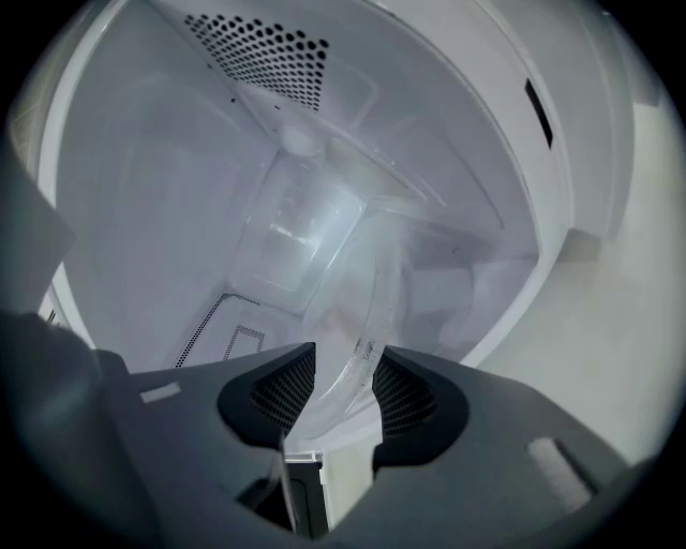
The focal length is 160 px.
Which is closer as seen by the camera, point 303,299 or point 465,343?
point 465,343

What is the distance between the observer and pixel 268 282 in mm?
324

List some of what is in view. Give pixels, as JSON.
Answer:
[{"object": "clear turntable plate", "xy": [354, 284]}]

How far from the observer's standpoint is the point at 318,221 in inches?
11.56

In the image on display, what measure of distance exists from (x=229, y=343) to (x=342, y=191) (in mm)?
326

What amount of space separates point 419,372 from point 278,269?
0.31 m

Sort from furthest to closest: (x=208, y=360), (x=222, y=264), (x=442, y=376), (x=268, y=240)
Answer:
(x=268, y=240), (x=222, y=264), (x=208, y=360), (x=442, y=376)

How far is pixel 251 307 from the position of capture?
0.31 metres

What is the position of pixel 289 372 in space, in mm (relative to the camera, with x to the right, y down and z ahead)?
(-27, 50, 71)

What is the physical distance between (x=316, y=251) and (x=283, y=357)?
259mm

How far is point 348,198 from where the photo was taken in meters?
0.28

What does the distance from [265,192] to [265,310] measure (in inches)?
9.26

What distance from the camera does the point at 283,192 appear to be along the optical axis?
0.26 m

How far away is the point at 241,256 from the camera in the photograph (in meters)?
0.28

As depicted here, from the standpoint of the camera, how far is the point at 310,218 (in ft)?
0.94

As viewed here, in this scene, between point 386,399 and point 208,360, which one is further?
point 208,360

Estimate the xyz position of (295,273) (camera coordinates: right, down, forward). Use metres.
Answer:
(-0.102, 0.005, 0.331)

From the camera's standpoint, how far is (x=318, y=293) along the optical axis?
0.31 m
